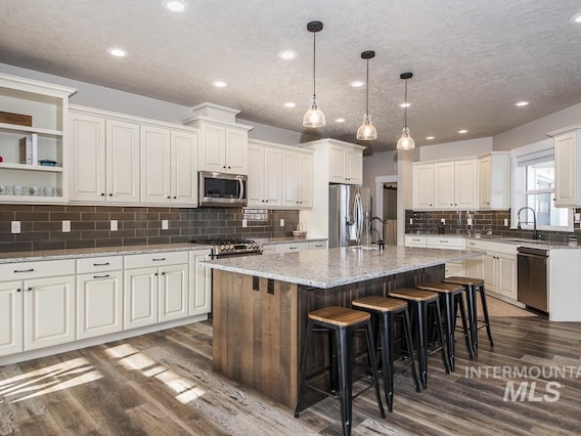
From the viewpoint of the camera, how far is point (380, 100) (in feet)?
15.5

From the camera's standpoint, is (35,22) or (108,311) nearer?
(35,22)

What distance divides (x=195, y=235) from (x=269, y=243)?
3.17 ft

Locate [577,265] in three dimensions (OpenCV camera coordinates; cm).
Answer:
(334, 55, 457)

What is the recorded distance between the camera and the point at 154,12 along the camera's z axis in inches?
105

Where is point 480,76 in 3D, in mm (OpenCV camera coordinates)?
(1904, -1424, 3914)

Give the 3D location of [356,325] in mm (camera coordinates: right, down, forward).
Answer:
(375, 615, 2200)

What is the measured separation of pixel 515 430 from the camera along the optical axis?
2.22 metres

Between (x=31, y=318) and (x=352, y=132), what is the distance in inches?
204

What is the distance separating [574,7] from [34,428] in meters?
4.33

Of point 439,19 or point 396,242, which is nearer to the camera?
point 439,19

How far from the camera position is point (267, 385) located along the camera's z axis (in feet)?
8.41

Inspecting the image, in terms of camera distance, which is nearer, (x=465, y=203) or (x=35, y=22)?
(x=35, y=22)

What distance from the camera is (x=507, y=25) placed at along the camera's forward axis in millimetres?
2883

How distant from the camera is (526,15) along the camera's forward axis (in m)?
2.75

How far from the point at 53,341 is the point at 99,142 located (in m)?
1.92

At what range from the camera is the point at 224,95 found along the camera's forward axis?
450 cm

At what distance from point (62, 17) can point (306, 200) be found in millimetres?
4059

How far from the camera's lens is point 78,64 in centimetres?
354

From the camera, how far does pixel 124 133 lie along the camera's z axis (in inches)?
158

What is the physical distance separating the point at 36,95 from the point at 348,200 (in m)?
4.31

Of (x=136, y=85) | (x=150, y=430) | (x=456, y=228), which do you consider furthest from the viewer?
(x=456, y=228)

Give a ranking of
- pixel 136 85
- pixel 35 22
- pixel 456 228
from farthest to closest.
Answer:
pixel 456 228, pixel 136 85, pixel 35 22
